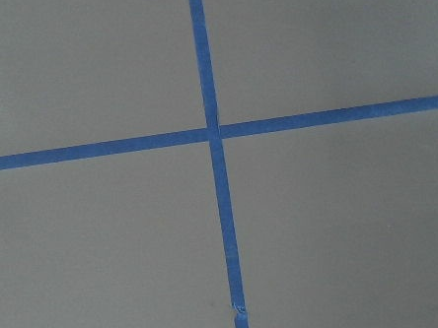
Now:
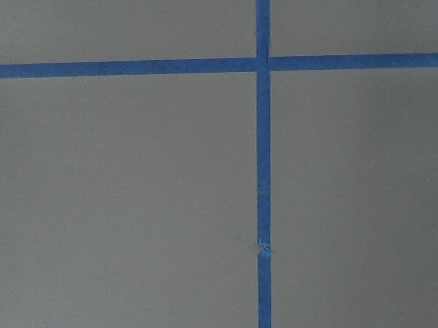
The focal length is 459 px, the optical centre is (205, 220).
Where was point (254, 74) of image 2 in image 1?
[206, 143]
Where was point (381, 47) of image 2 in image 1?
[325, 104]
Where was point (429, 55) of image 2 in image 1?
[372, 106]
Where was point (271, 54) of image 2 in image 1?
[221, 123]
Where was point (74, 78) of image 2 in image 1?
[32, 167]
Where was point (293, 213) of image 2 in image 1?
[263, 273]
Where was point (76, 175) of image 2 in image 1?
[44, 262]
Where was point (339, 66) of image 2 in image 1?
[288, 126]
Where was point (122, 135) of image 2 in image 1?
[85, 217]
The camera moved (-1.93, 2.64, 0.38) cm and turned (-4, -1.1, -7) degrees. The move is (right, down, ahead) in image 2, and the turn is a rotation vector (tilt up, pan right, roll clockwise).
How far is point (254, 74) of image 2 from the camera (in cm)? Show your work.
Same point in image 1: (206, 143)
Lens distortion: small
Corrected for the turn = (206, 143) rotated by (4, 1.1, 7) degrees = (226, 111)
Disparity in y = 111 − 74 = 37 px
Pixels from centre = 111 − 220 = -109 px
Depth = (focal length × move down − pixels from centre × move ahead) / disparity = (459 × 2.64 − (-109) × 0.38) / 37 = (1211.76 − (-41.42)) / 37 = 1253.18 / 37 = 33.9 cm
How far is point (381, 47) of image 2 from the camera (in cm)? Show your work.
Same point in image 1: (325, 104)
Lens distortion: small
Corrected for the turn = (325, 104) rotated by (4, 1.1, 7) degrees = (352, 85)
Disparity in y = 85 − 47 = 38 px
Pixels from centre = 85 − 220 = -135 px
Depth = (focal length × move down − pixels from centre × move ahead) / disparity = (459 × 2.64 − (-135) × 0.38) / 38 = (1211.76 − (-51.3)) / 38 = 1263.06 / 38 = 33.2 cm
